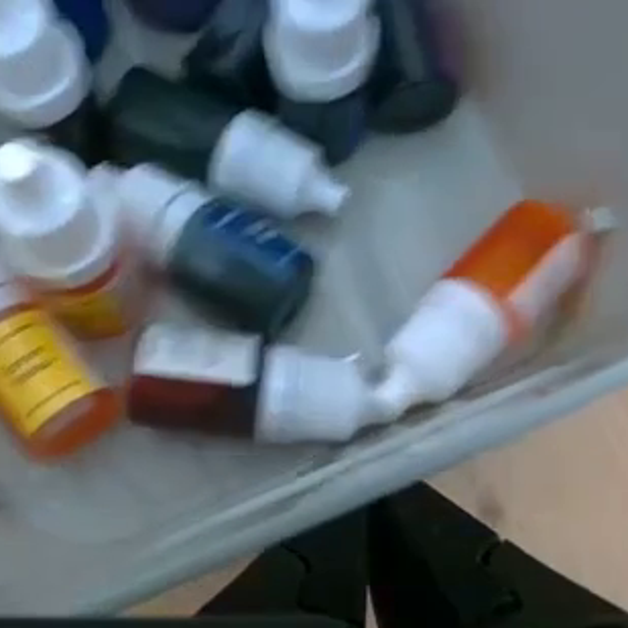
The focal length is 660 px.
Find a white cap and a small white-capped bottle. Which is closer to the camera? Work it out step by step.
White cap: at (267, 163), depth ≈ 12.8 cm
Small white-capped bottle: at (49, 204), depth ≈ 9.9 cm
Depths: 9.9 < 12.8
Closer to the camera: small white-capped bottle
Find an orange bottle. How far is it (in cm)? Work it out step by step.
Location: (484, 307)
Opposite edges: (450, 268), (523, 342)
Size in pixels = √((523 - 450)² + (342 - 268)²) = 104 px
True size ≈ 1.9 cm
Depth = focal length × true size / size in pixels = 660 × 1.9 / 104 = 12.1 cm
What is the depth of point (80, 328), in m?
0.121
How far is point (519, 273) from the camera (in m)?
0.117
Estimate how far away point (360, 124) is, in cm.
13.7
